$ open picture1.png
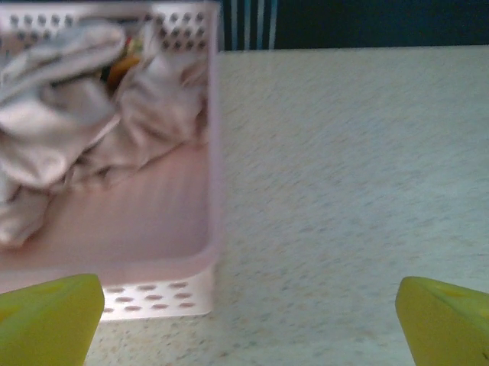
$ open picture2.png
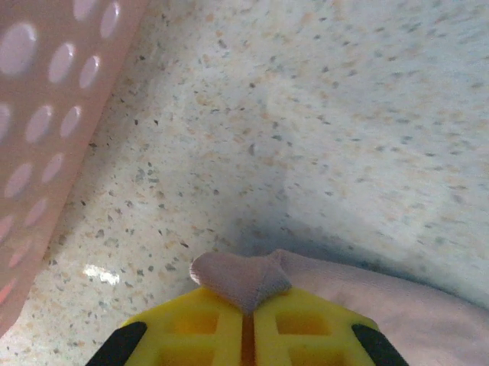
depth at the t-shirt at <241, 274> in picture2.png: 8.0 centimeters
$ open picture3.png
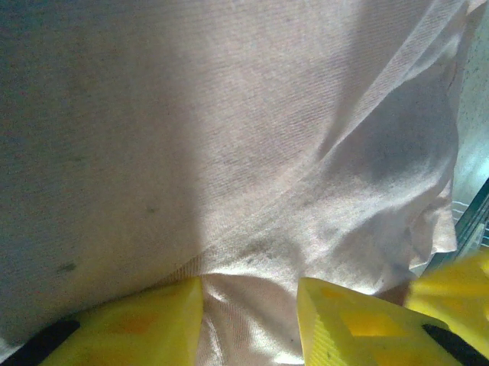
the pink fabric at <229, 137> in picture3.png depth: 8.4 centimeters
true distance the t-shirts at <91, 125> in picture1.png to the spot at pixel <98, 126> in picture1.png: 0.6 centimeters
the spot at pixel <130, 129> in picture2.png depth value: 10.7 centimeters
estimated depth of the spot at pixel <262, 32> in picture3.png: 7.6 centimeters
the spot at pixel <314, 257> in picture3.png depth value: 13.3 centimeters
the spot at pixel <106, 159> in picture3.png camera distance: 6.5 centimeters
